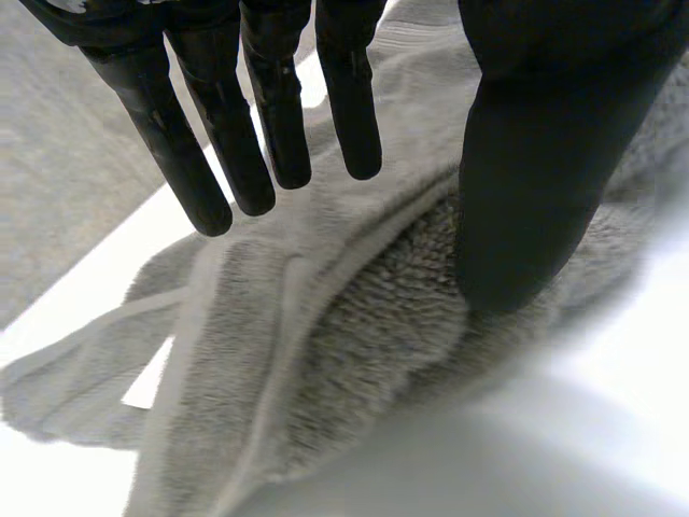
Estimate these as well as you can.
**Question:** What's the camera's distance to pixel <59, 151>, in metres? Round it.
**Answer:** It's 0.60 m away.

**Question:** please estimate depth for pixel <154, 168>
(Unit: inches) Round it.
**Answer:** The camera is 27 in from pixel <154, 168>.

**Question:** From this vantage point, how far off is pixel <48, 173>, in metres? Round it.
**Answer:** 0.60 m.

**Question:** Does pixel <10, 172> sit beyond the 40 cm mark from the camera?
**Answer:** yes

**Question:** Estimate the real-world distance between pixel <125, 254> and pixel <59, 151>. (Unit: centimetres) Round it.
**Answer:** It comes to 18 cm.

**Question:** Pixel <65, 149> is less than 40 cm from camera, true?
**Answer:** no

